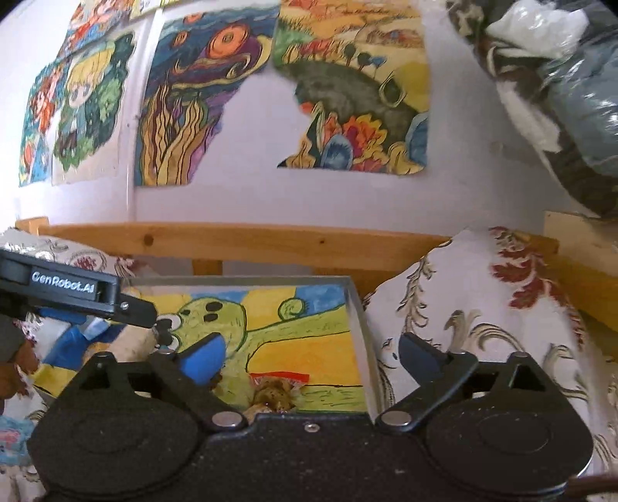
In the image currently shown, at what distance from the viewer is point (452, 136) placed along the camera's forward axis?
0.405 metres

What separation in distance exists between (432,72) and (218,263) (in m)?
0.474

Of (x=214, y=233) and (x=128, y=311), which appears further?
(x=214, y=233)

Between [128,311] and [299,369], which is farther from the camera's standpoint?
[299,369]

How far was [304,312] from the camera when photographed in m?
0.365

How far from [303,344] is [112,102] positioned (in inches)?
23.93

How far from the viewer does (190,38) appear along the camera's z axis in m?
0.389

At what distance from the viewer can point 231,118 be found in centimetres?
42.9

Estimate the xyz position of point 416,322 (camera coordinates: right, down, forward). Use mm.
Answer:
(99, 53, 259)

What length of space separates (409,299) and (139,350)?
0.288 metres

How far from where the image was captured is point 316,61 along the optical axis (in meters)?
0.389

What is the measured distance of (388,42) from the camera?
0.370 m

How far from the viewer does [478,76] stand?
36.6 centimetres

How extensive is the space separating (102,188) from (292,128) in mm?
414

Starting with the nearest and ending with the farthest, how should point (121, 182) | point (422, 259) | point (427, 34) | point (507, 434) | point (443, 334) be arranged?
point (507, 434)
point (443, 334)
point (422, 259)
point (427, 34)
point (121, 182)

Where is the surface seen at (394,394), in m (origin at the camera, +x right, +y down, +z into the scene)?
(0.069, 0.107, 0.220)

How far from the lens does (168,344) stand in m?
0.307

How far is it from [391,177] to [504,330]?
319mm

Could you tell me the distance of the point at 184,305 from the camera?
14.95 inches

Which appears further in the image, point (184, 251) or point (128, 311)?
point (184, 251)

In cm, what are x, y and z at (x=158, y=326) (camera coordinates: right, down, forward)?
(-20.3, 7.9, 34.0)

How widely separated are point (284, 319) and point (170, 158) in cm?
35.7

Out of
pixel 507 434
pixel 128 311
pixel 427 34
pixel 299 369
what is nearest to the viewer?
pixel 507 434
